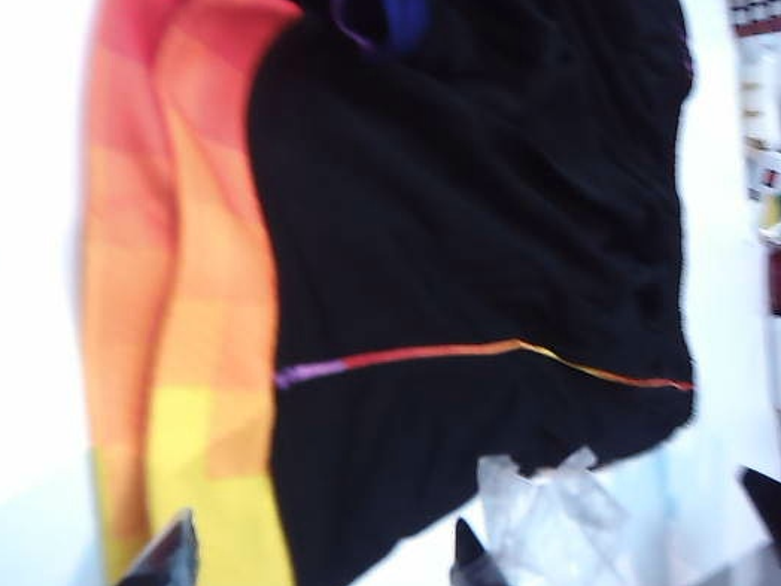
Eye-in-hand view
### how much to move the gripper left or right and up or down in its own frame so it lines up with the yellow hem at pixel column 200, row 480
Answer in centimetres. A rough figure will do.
You'd move 3 centimetres left and 3 centimetres down.

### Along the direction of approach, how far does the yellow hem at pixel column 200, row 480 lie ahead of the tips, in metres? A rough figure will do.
I'd say 0.04 metres.

